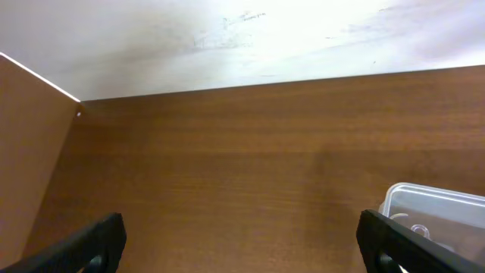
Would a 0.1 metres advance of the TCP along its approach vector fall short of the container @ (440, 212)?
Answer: yes
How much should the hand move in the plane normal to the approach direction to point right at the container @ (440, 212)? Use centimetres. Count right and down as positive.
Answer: (26.9, 16.6)
